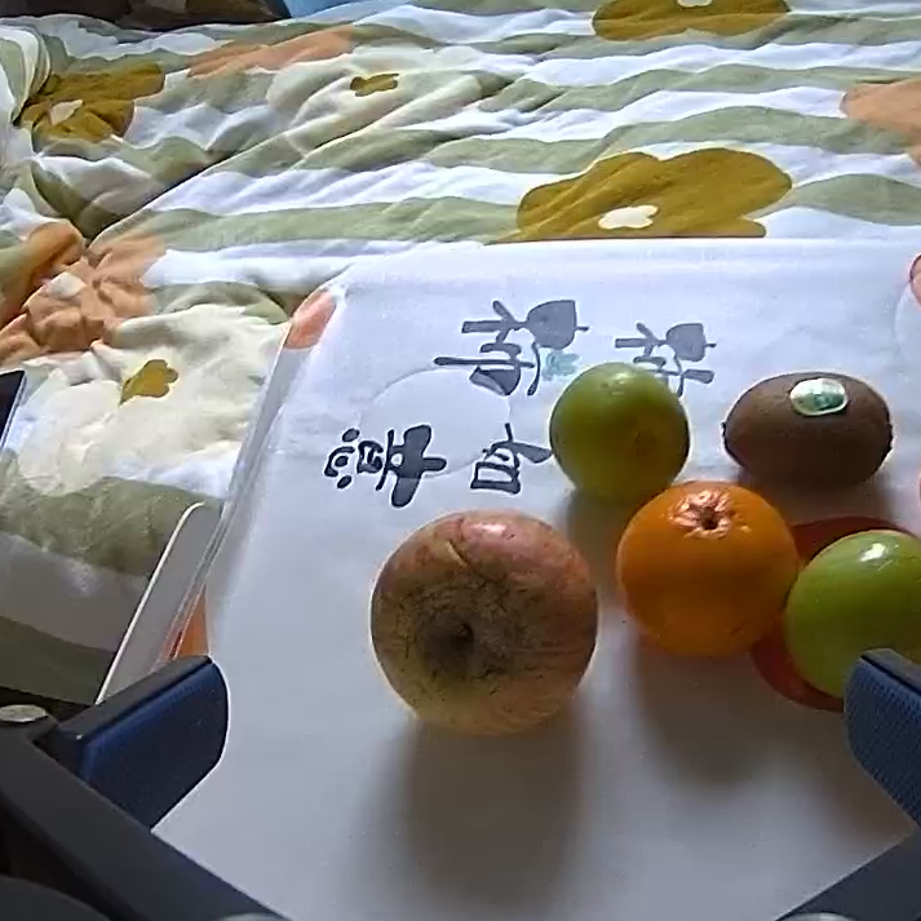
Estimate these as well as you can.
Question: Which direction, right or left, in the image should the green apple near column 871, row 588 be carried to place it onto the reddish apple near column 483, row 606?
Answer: Left

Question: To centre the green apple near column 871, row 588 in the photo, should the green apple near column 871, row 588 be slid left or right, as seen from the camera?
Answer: Left

